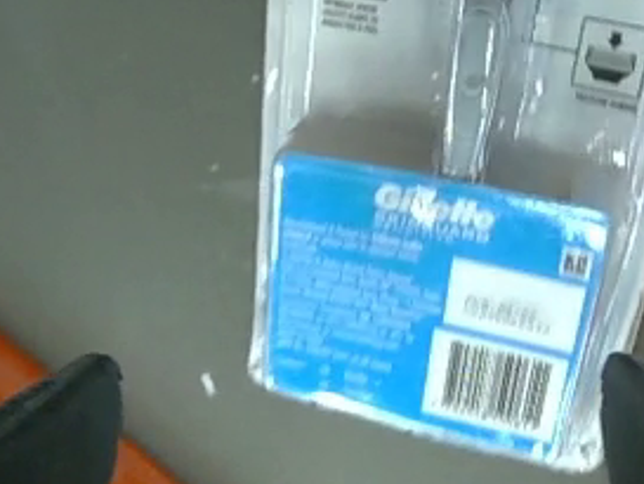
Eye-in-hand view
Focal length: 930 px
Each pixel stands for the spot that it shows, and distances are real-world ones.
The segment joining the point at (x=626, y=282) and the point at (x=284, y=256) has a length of 84 mm.
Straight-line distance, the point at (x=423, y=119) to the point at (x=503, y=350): 60 mm.
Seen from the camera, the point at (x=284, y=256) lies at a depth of 233 mm.
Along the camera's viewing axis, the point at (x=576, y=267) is 209 mm out.
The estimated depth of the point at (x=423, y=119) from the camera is 228 mm.
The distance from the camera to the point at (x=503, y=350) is 224 mm.
